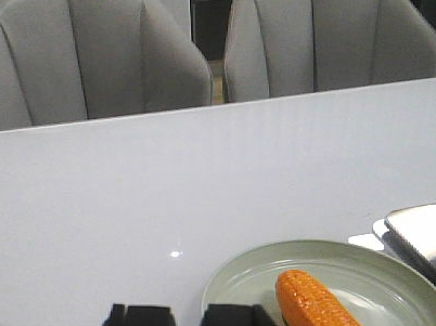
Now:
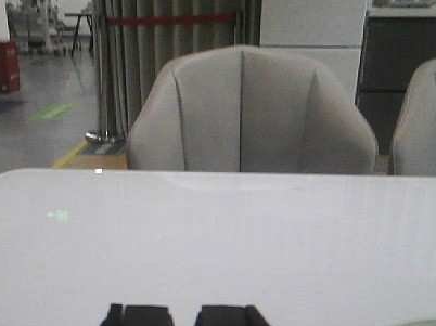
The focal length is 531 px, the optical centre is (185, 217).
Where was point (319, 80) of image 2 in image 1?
[148, 11]
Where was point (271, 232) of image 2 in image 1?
[125, 182]
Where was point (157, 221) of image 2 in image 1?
[14, 189]
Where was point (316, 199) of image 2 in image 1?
[162, 139]
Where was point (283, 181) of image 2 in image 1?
[130, 123]
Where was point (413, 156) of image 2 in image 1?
[243, 75]
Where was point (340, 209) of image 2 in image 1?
[183, 147]
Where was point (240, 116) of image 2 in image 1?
[77, 55]
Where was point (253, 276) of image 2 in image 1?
[114, 231]
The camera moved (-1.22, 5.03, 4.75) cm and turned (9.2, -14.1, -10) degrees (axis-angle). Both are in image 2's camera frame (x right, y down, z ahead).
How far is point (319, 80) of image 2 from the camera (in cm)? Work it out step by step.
Same point in image 1: (148, 11)
Lens distortion: small
Corrected for the turn = (148, 11) rotated by (-9.2, 14.1, 10) degrees = (306, 109)
Parallax in y = 109 - 80 = 29 px
Pixels from centre = 109 - 217 = -108 px
Depth = (focal length * move down - pixels from centre * move ahead) / parallax = (531 * 5.03 - (-108) * 4.75) / 29 = (2670.93 - (-513)) / 29 = 3183.93 / 29 = 109.8 cm
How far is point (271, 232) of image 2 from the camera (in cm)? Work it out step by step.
Same point in image 1: (125, 182)
Lens distortion: small
Corrected for the turn = (125, 182) rotated by (-9.2, 14.1, 10) degrees = (256, 269)
Parallax in y = 269 - 232 = 37 px
Pixels from centre = 269 - 217 = 52 px
Depth = (focal length * move down - pixels from centre * move ahead) / parallax = (531 * 5.03 - 52 * 4.75) / 37 = (2670.93 - 247) / 37 = 2423.93 / 37 = 65.5 cm
